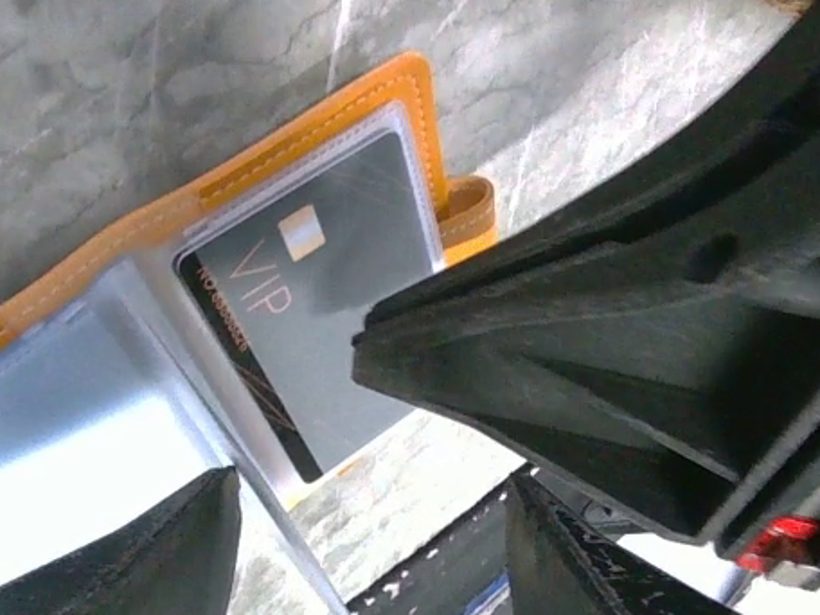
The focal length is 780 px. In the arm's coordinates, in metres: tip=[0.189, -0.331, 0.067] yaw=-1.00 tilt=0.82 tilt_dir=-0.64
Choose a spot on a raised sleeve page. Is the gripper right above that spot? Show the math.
Raised sleeve page: pixel (238, 445)
Spot straight below the gripper: (221, 377)
Offset right in the image ≈ 0.003 m
Offset up in the image ≈ -0.023 m
Image right, in the arm's axes = (cos(yaw), sin(yaw)) = (cos(-1.00), sin(-1.00)) = (0.540, -0.841)
Image up, in the arm's axes = (-sin(yaw), cos(yaw)) = (0.841, 0.540)
Move = offset right * image right + offset up * image up = 0.003 * (0.540, -0.841) + (-0.023) * (0.841, 0.540) = (-0.018, -0.015) m
Goal = tip + move = (0.189, -0.331) + (-0.018, -0.015) = (0.171, -0.346) m
Length of the move = sqrt((-0.018)^2 + (-0.015)^2) = 0.023 m
Lined up (within 0.02 m)? 0.023 >= 0.02, so no
